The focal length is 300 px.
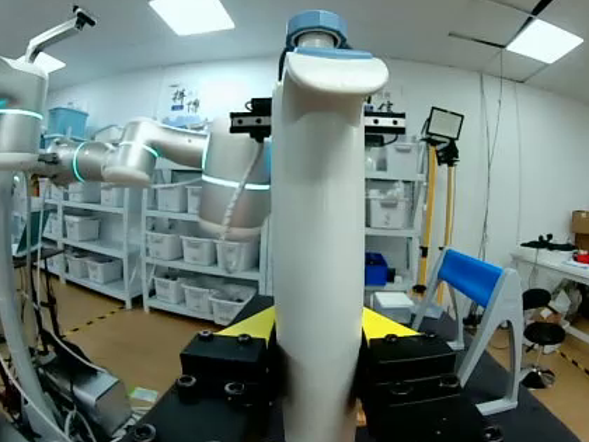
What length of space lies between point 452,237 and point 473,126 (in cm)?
114.5

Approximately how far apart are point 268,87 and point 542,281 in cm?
357.6

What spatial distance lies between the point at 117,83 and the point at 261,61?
2011 mm

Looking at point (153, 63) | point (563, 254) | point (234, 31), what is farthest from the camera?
point (153, 63)

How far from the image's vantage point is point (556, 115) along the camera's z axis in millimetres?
2275

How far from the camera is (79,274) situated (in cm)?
267.2

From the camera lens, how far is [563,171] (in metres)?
2.302

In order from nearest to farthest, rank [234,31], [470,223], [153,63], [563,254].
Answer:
[563,254], [234,31], [470,223], [153,63]

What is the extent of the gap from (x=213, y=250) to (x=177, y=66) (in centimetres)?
218.1

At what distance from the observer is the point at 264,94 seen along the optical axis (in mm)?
2767

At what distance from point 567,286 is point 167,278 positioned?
4.212 meters

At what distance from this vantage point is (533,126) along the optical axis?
2.347 meters

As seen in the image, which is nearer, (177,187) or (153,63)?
(177,187)

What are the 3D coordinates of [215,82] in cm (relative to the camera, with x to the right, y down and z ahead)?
(-87.5, -146.2, 284.2)

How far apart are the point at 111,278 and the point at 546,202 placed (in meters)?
4.844

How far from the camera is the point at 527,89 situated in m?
2.325

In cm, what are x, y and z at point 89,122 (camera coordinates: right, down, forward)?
(-281.4, -124.8, 313.2)

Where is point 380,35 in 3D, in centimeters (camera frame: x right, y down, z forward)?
(73.9, -163.7, 217.1)

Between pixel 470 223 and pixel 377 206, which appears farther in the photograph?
pixel 470 223

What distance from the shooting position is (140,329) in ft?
6.998

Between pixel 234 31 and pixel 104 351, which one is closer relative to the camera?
pixel 104 351

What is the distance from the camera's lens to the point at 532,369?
1350mm

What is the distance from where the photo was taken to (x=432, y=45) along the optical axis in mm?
2156
